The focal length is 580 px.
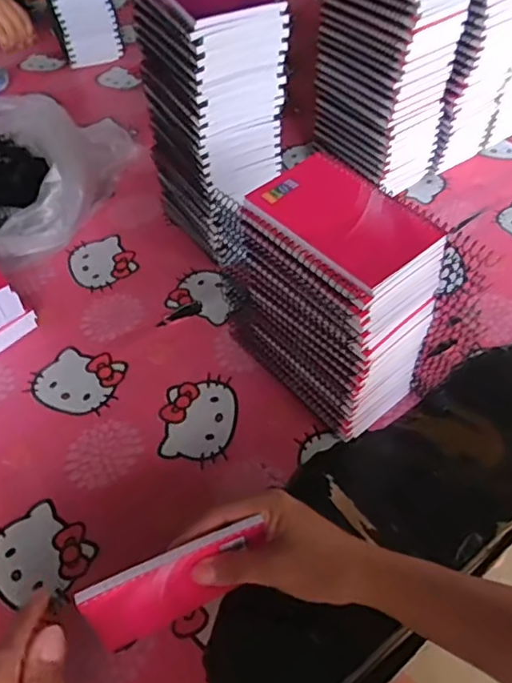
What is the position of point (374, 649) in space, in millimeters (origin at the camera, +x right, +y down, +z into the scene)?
(86, 223, 435)

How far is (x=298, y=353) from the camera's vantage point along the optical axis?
20.03 inches

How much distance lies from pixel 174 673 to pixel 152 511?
0.392ft

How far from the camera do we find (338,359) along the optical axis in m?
0.46

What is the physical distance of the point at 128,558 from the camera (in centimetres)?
47.4

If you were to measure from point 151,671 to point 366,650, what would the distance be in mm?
156

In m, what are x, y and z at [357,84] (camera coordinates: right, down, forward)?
(0.116, -0.295, 0.652)

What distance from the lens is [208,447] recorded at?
1.754 ft

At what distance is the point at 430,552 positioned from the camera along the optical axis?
47.2 cm

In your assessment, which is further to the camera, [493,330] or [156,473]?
[493,330]

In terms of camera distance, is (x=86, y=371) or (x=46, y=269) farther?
(x=46, y=269)

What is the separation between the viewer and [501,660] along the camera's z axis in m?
0.40

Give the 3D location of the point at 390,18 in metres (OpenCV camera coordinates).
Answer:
(0.134, -0.324, 0.564)

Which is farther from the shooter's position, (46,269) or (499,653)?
(46,269)

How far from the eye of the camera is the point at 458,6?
583 mm

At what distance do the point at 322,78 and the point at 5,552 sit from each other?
60.2cm

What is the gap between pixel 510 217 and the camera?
710mm

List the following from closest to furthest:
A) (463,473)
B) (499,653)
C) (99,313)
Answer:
(499,653) → (463,473) → (99,313)

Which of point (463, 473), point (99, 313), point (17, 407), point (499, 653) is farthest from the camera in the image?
point (99, 313)

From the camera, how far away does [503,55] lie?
67.0cm

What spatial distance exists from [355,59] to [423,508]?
1.563ft

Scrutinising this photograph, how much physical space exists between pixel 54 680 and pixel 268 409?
28.1 centimetres

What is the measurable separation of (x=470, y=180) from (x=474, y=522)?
0.46 meters
